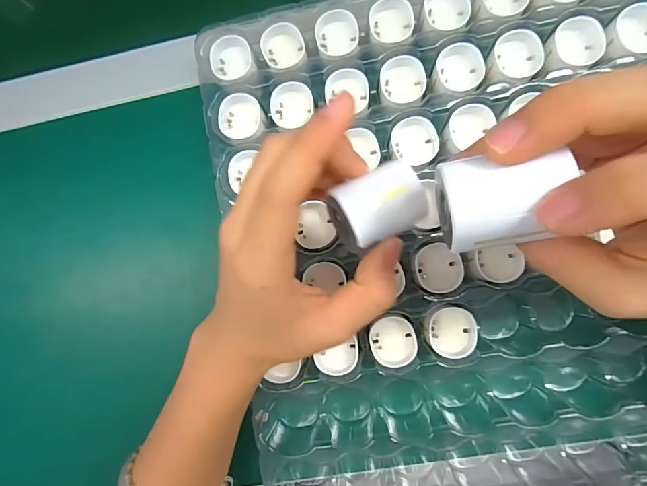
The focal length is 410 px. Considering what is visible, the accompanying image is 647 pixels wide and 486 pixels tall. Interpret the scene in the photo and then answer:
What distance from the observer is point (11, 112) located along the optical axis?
0.353 m

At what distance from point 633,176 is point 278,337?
14.3 centimetres

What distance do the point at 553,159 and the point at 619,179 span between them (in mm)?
22

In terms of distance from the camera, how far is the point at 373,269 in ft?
0.581

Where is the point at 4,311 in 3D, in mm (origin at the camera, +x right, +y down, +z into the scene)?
(-322, 70, 409)

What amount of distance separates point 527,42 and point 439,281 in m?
0.160

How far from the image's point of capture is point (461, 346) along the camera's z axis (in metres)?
0.262

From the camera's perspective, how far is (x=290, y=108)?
0.924ft

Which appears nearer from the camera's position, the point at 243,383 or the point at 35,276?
the point at 243,383

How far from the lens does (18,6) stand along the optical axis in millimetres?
381

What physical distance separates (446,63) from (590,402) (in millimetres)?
239

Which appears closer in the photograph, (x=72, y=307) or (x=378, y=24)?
(x=378, y=24)

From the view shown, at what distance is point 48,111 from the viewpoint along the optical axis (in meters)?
0.368

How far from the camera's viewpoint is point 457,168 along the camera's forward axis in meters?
0.127

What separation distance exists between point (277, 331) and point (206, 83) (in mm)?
183

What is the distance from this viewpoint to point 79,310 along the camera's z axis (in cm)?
47.0

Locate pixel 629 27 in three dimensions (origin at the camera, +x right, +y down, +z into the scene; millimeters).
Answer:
(195, -137, 266)

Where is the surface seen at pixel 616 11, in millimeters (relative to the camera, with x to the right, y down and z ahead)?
(179, -141, 254)

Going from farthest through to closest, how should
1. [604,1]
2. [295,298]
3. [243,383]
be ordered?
[604,1] > [243,383] > [295,298]

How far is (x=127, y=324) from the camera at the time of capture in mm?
512

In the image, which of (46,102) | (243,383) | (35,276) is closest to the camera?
(243,383)

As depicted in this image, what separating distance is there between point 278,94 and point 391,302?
167 mm
